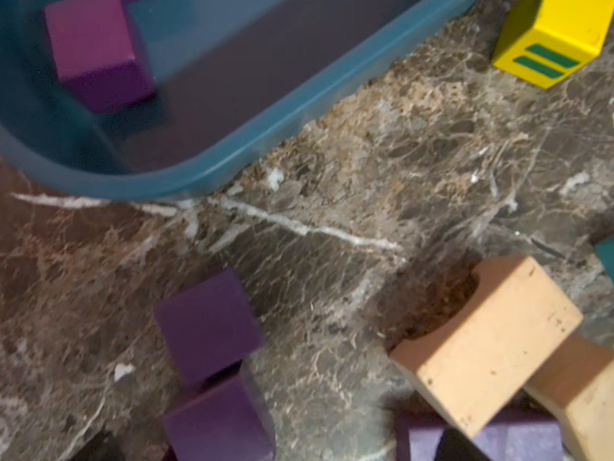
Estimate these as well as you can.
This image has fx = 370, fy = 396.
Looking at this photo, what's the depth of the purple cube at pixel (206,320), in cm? The depth is 13.0 cm.
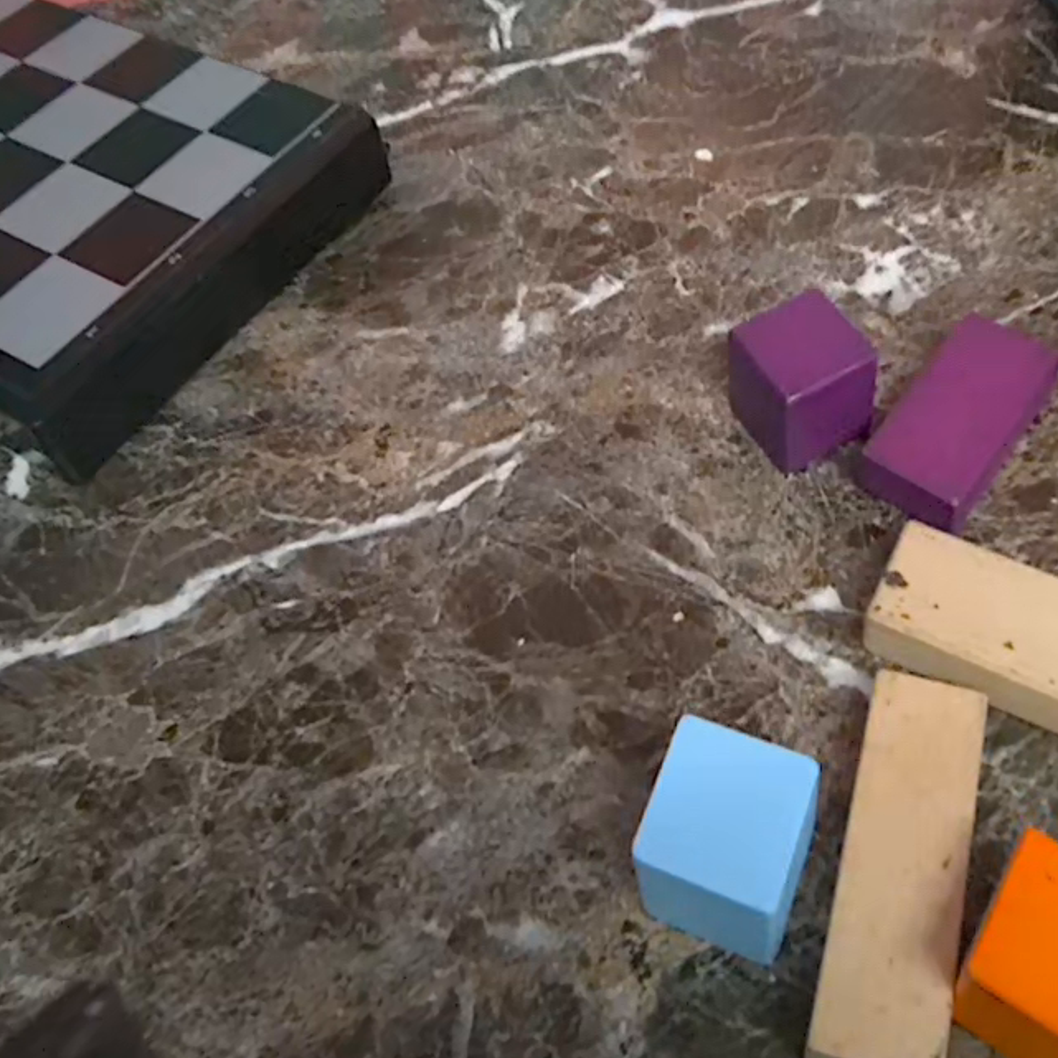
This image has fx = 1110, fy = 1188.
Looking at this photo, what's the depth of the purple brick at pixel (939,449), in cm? The depth is 28.3 cm.
